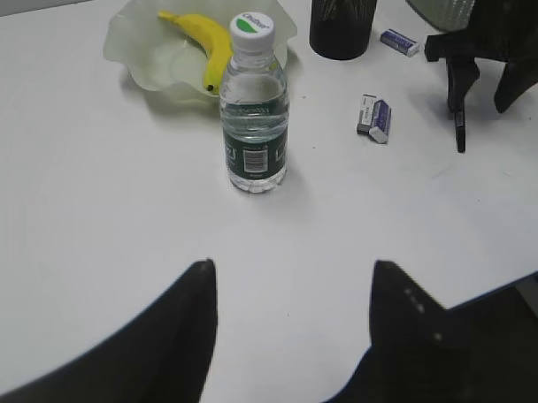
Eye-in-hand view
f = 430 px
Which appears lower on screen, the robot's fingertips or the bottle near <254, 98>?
In the picture, the robot's fingertips appear lower than the bottle near <254, 98>.

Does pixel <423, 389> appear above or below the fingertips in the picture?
Pixel <423, 389> appears below the fingertips in the picture.

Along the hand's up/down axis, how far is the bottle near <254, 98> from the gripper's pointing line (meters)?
You need 0.011 metres up.

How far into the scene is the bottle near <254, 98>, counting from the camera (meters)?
The bottle near <254, 98> sits about 0.330 metres away.

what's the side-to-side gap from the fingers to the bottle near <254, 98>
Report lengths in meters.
Around 0.027 metres left.

